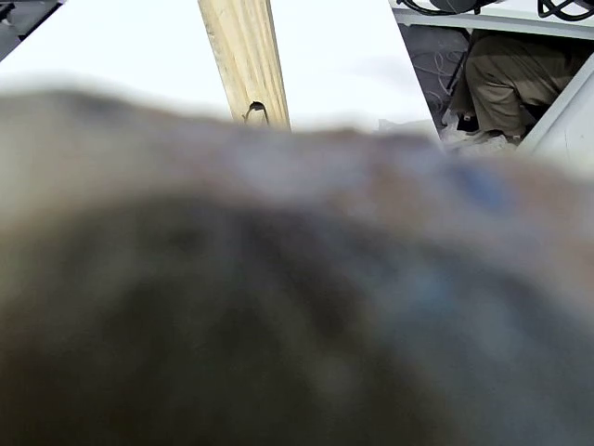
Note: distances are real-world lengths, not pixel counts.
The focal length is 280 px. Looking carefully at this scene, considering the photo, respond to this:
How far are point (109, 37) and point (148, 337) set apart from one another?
582mm

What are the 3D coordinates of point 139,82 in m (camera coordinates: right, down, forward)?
(-0.218, -0.224, 0.393)

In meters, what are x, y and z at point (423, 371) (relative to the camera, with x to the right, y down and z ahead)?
(0.022, 0.022, 0.049)

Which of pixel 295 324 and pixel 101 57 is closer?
pixel 295 324

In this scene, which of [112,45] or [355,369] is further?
[112,45]

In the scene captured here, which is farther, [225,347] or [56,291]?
[56,291]

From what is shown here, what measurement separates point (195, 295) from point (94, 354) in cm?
2.6

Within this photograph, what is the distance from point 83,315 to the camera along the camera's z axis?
0.270 ft

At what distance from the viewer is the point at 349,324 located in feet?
0.20

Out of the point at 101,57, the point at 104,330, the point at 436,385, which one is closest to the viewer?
the point at 436,385

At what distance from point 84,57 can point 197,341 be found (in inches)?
21.44

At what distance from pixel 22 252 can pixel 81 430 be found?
7.7 centimetres

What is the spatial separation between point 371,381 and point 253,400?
2.3 cm

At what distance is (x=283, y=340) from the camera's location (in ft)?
0.20

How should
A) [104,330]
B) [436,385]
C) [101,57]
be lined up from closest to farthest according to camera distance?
[436,385] → [104,330] → [101,57]

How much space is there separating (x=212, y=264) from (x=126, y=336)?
0.083 feet

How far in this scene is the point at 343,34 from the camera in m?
0.52

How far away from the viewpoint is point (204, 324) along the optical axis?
63 millimetres

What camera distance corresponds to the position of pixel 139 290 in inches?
2.92

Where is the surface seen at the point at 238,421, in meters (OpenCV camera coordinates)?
(-0.011, 0.035, 0.055)

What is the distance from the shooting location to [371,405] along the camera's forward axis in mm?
48

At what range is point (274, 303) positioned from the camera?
67 mm

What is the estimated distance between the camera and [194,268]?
74 mm
